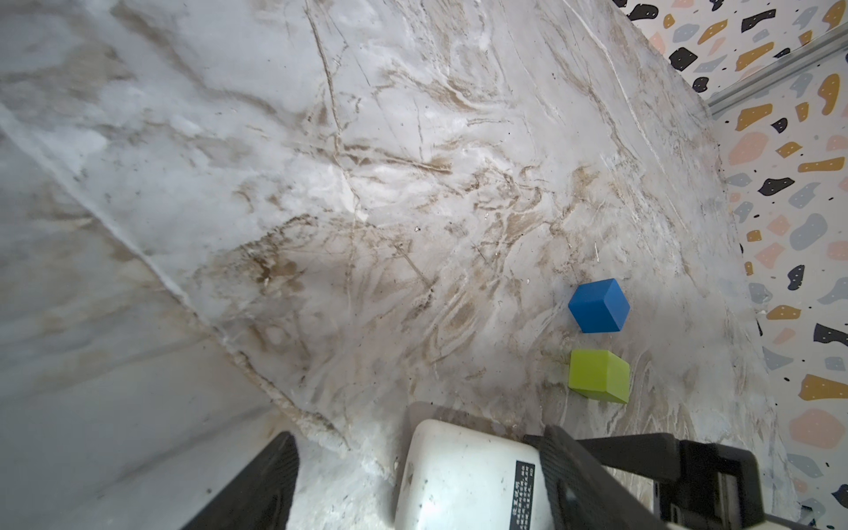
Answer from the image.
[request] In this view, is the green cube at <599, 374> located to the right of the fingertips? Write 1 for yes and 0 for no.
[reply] 1
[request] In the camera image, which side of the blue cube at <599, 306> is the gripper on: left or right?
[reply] Left
